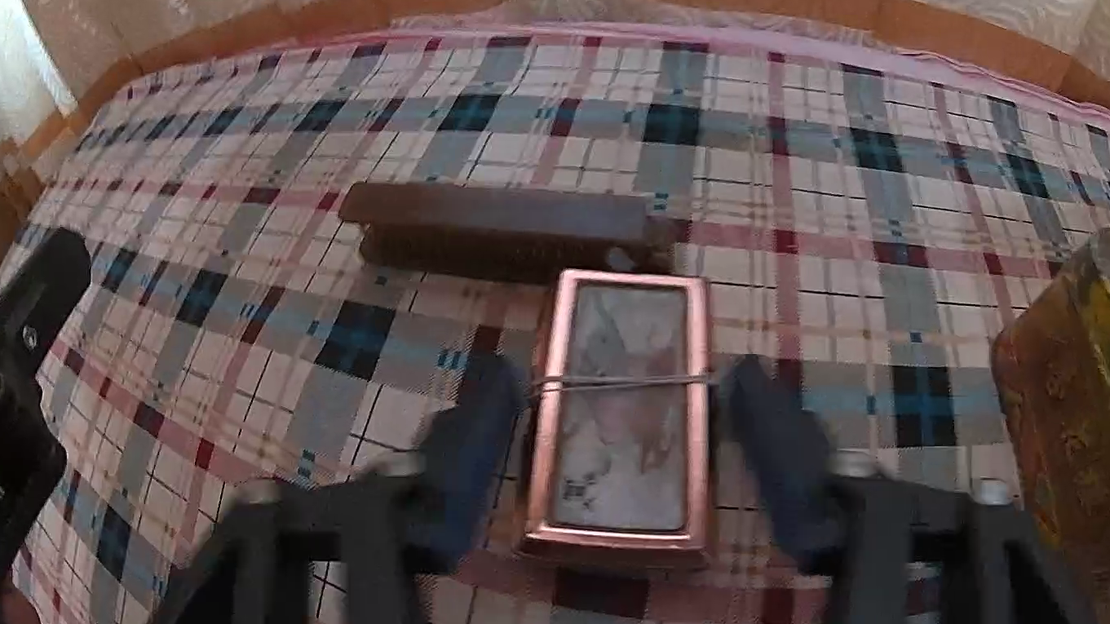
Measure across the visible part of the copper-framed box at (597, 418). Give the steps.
Real span ~ 3.7 cm
Edges: (537, 414), (708, 426)
Span in pixels = sqrt((708 - 537)**2 + (426 - 414)**2) = 171 px
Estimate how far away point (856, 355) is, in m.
0.129
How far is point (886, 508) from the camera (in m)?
0.062
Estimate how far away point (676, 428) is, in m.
0.103
